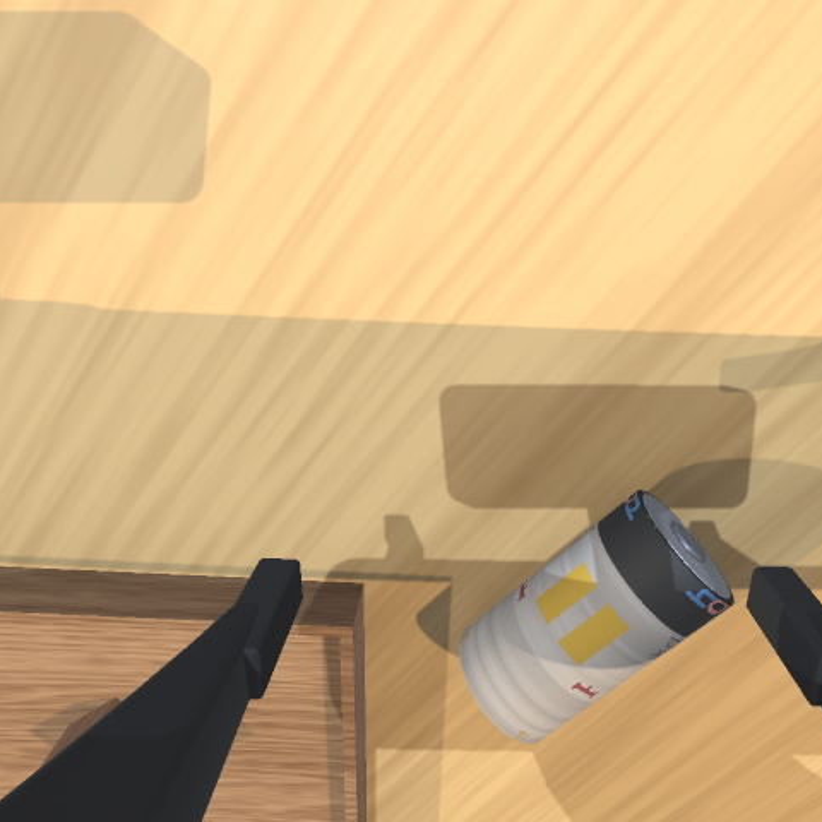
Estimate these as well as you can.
Operator: In this picture, the tray at pixel [21, 687] is left of the gripper or right?
Robot: That's left.
Operator: Quick one: gripper-relative move to the battery at pixel [591, 619], all three components in m? Roughly is fine.
Robot: It needs 0.02 m right, 0.03 m down and 0.03 m forward.
Operator: How far ahead of the fingertips, along the approach axis, is the tray at pixel [21, 687] in m? Roughly is fine.
Robot: About 0.06 m along the axis.
